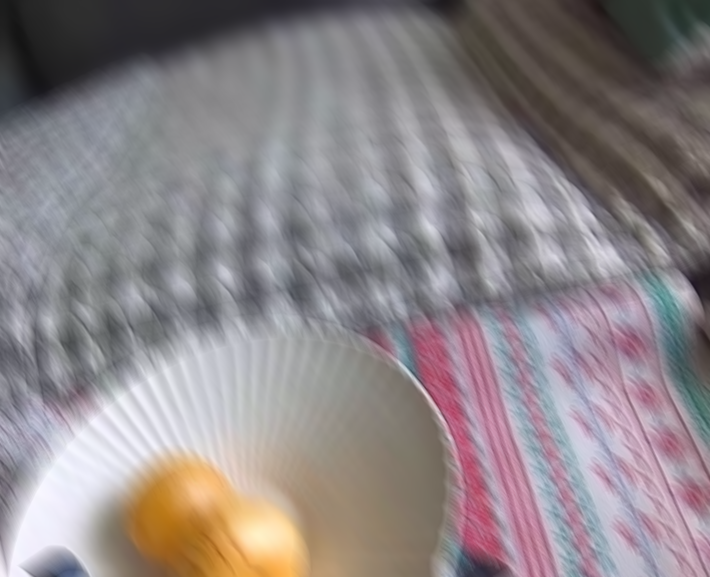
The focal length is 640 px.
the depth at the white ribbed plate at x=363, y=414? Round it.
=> Maybe 29 cm.
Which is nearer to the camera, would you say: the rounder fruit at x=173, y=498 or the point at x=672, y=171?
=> That would be the rounder fruit at x=173, y=498.
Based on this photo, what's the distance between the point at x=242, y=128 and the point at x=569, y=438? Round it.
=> 36 cm or so.
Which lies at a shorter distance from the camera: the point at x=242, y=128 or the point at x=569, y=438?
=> That's the point at x=569, y=438.
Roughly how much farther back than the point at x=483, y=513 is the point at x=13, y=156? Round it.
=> It's 39 cm deeper.
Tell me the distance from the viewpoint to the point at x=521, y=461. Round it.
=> 28 cm from the camera.
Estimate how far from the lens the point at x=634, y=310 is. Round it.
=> I'd estimate 30 cm.
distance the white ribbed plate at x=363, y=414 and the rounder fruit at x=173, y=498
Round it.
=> Roughly 9 cm.
